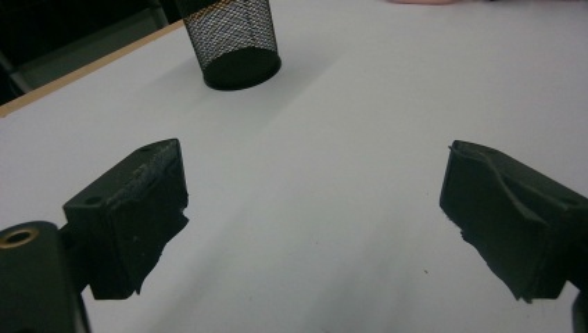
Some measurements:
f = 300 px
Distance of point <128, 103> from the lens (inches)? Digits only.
12

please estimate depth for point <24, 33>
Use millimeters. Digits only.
1293

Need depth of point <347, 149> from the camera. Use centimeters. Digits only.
21

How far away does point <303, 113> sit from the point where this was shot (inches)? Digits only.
10

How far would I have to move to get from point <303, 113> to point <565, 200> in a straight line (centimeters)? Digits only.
20

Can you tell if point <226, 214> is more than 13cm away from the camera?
Yes.

